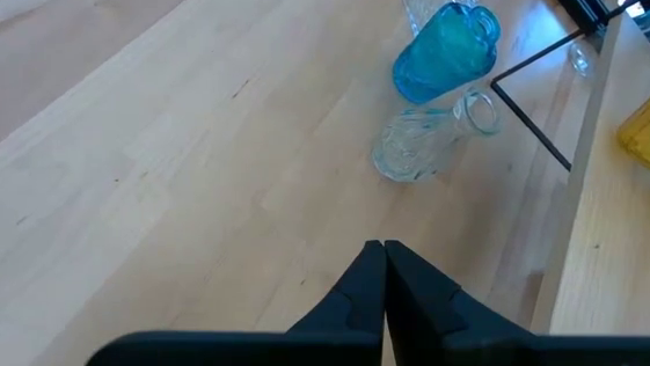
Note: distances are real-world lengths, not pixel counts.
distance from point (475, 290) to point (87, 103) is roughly 35.4 cm
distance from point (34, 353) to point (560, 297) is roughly 28.4 cm
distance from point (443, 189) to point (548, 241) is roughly 16.8 cm
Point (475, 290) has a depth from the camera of 35.6 cm.
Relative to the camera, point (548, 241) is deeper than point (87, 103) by 17.4 cm.
